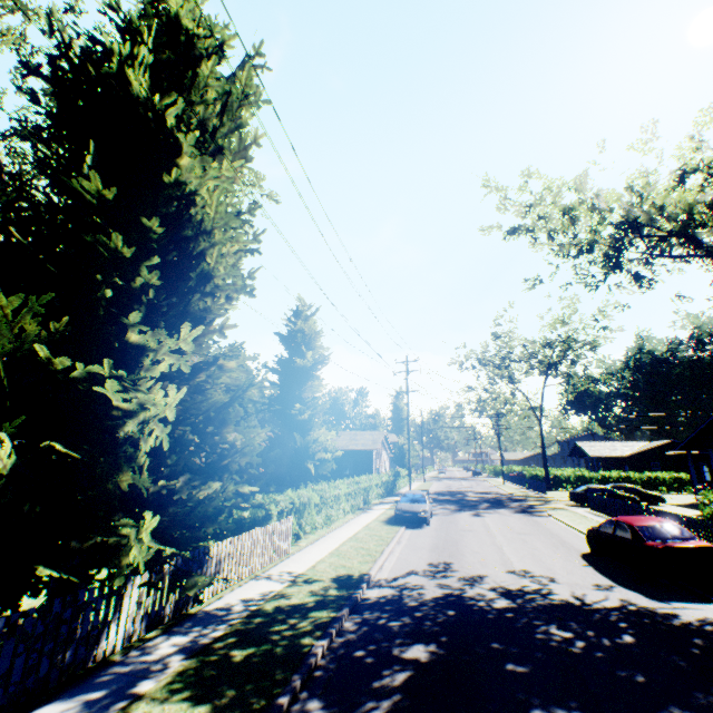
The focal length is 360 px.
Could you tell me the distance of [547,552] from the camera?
14195 mm

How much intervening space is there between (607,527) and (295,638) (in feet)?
38.8

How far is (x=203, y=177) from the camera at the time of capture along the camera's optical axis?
320 inches

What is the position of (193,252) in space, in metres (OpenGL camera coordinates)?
(-3.57, 2.28, -7.79)

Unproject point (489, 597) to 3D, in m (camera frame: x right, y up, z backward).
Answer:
(3.49, -6.33, -9.35)

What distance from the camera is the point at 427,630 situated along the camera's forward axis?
297 inches

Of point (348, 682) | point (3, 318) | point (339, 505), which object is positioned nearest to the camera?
point (3, 318)

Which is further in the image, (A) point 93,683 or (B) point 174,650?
(B) point 174,650

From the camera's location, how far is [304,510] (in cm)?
1544

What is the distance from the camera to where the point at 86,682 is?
18.0ft

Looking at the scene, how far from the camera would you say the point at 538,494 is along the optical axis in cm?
3888

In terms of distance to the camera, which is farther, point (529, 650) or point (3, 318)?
point (529, 650)

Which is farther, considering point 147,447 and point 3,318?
point 147,447

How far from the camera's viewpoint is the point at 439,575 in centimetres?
1116

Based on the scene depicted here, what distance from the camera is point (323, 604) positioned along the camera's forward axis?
8.54 metres

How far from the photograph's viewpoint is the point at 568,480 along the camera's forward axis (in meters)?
46.0

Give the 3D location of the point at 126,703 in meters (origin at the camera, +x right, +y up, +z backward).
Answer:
(-3.24, -4.89, -5.03)

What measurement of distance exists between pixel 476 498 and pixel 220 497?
33.2 meters

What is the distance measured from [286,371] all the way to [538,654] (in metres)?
31.8

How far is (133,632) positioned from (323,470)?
88.8ft

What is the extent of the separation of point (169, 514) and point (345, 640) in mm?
4305

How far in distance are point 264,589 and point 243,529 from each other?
2944 mm

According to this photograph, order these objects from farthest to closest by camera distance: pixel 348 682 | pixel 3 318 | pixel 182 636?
pixel 182 636 → pixel 348 682 → pixel 3 318
